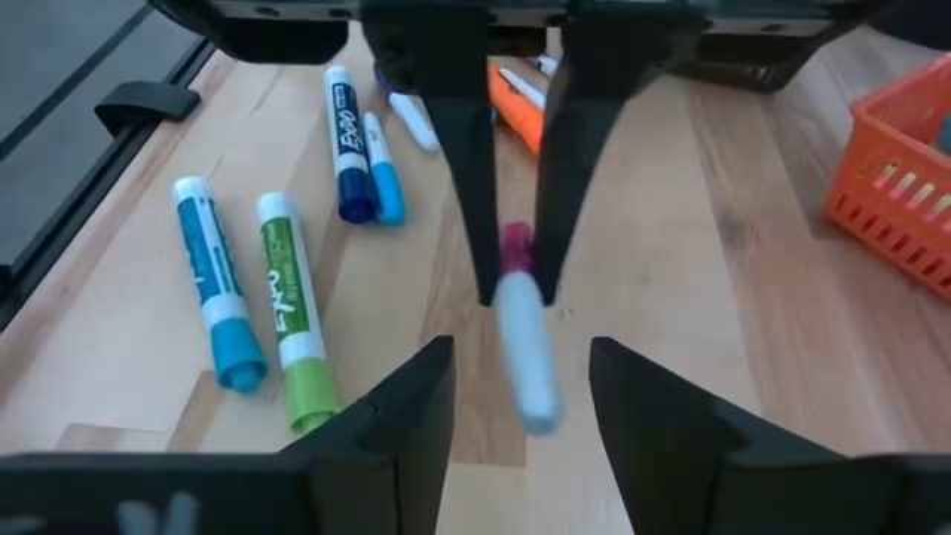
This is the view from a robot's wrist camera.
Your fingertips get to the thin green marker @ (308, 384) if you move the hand 2.8 in to the left, 1.7 in down and 2.1 in forward.
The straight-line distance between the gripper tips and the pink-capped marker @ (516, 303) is 0.6 in.
